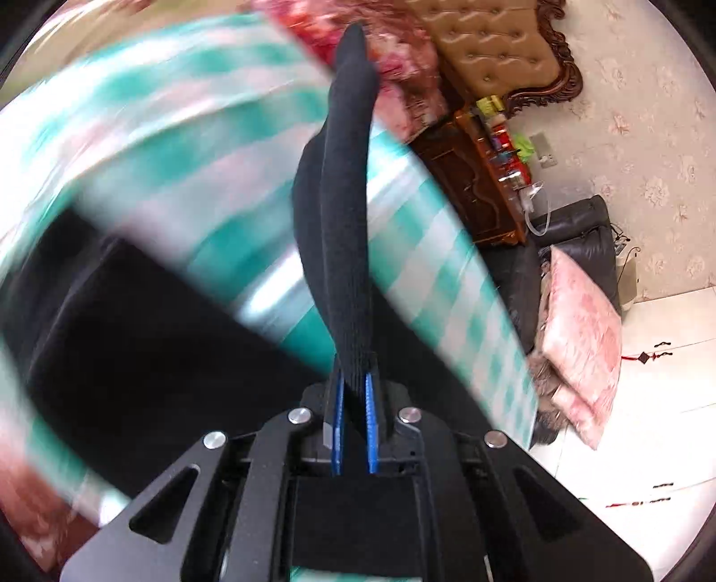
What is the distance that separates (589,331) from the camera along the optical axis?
0.704 meters

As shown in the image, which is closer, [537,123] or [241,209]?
[241,209]

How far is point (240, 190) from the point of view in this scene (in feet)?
0.798

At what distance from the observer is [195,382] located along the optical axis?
188 millimetres

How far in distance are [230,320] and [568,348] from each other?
3.073 ft

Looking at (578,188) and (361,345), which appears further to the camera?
(578,188)

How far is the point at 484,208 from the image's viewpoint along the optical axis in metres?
0.958

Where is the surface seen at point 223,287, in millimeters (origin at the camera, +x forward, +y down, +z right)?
(220, -6, -116)

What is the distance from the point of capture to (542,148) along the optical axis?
96.9cm

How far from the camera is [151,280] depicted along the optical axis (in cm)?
17.6

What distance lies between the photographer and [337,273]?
4.50 inches

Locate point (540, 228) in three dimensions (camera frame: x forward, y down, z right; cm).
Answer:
(103.0, -29.8, 84.1)

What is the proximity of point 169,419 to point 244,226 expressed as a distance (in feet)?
0.613

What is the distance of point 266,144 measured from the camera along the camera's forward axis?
0.886ft

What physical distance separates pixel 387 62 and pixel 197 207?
28.08 inches

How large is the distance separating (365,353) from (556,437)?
4.909ft

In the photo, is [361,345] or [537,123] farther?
[537,123]
